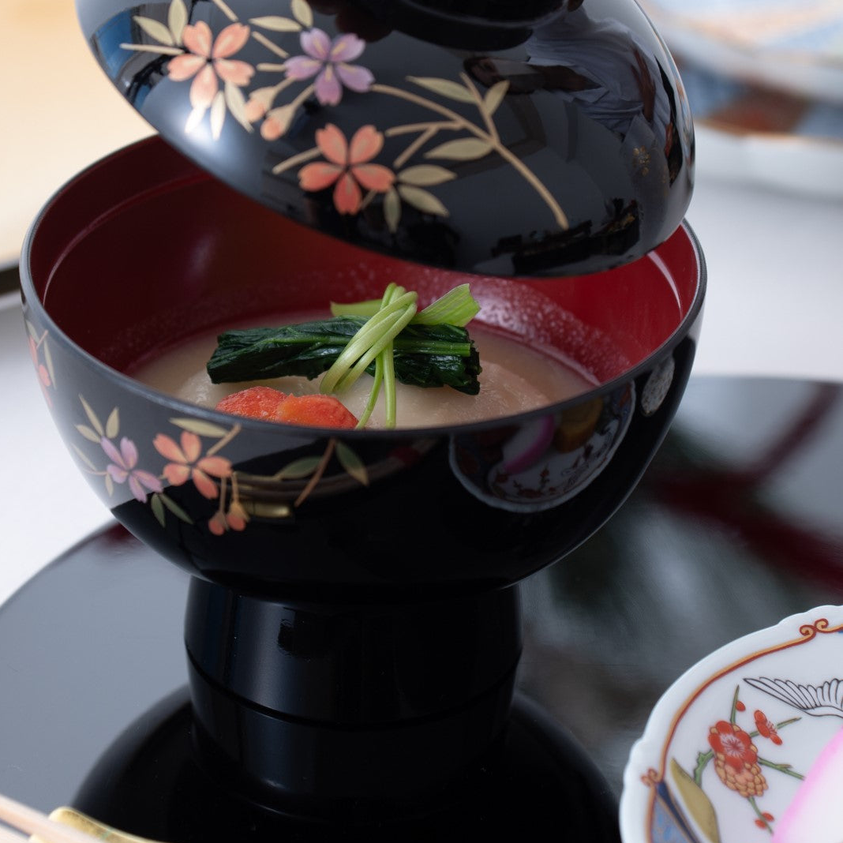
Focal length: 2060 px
[INFO] point (325, 364) depth (cm): 34.9
[INFO] farther from lens, the red lacquer bowl interior at (265, 264) or point (481, 67): red lacquer bowl interior at (265, 264)
[INFO] depth of the green leafy vegetable at (363, 347) (cm): 34.3
[INFO] shallower of point (256, 22) and point (778, 517): point (256, 22)
[INFO] the red lacquer bowl interior at (265, 264) → the green leafy vegetable at (363, 347) length (cm): 4.5
[INFO] line length point (481, 67) to point (325, 364) (cm): 7.6
